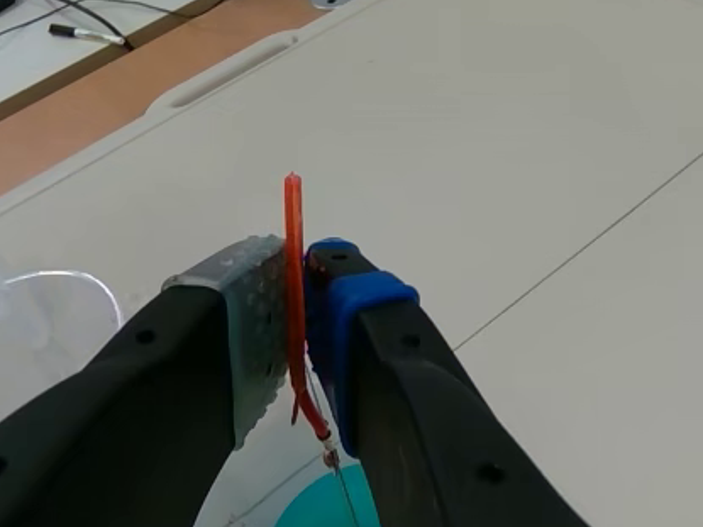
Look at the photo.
> Is the spot at pixel (497,217) or the spot at pixel (490,446) the nearer one?
The spot at pixel (490,446).
> camera to the spot at pixel (644,90) distance pls
40.0 cm.
> closer to camera: the spot at pixel (688,504) or the spot at pixel (348,260)?
The spot at pixel (348,260).
> Based on this photo, what's the distance between the spot at pixel (490,446) and the spot at pixel (688,504)?
24.2 cm.
> Depth estimate for the spot at pixel (260,56), please.
48.3 cm.
